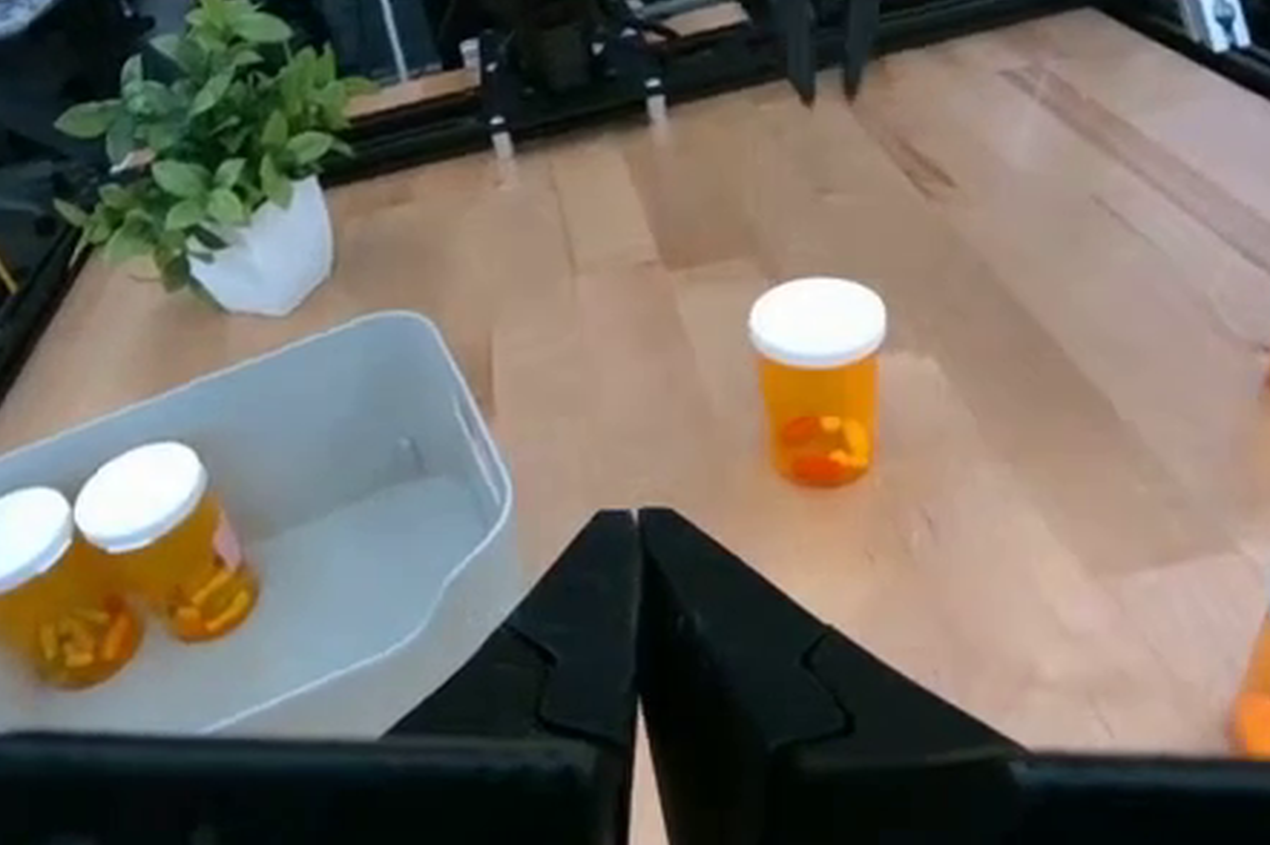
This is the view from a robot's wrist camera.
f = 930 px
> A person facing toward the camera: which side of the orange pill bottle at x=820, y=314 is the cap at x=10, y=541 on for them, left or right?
right
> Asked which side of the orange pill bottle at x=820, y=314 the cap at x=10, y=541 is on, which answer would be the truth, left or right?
left
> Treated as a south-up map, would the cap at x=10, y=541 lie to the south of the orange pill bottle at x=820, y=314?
no
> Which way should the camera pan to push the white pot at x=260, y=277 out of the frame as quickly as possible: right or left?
right
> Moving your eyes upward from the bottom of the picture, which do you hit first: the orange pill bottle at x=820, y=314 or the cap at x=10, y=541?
the cap
